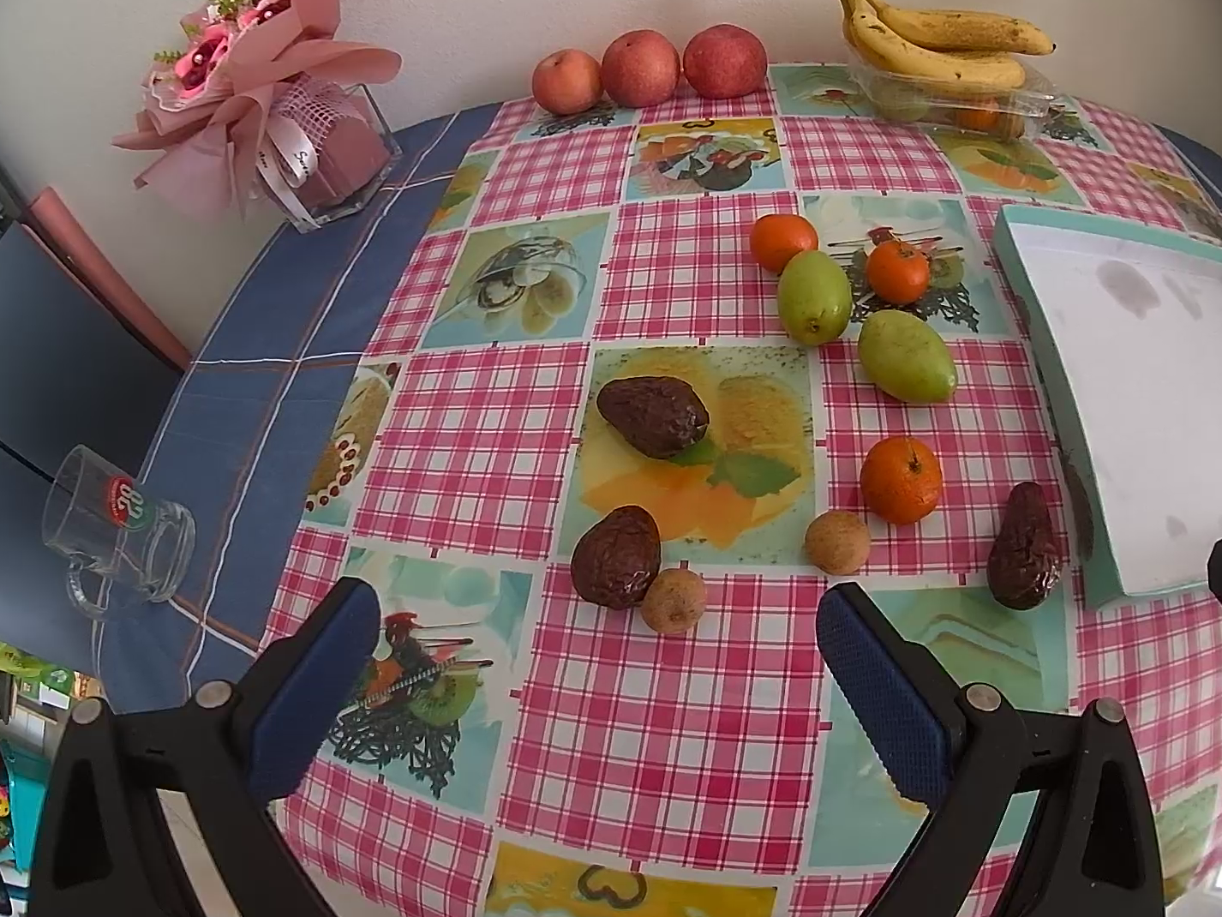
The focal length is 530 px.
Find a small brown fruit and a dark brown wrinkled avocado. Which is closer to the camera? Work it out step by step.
Small brown fruit: at (672, 608), depth ≈ 18.7 cm
Dark brown wrinkled avocado: at (658, 414), depth ≈ 22.0 cm
Depths: 18.7 < 22.0
Closer to the camera: small brown fruit
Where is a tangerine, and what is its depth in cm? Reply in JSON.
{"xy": [777, 236], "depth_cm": 25.9}
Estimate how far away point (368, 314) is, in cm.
37.4
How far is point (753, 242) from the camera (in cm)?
27.1
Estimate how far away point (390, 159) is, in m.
0.509
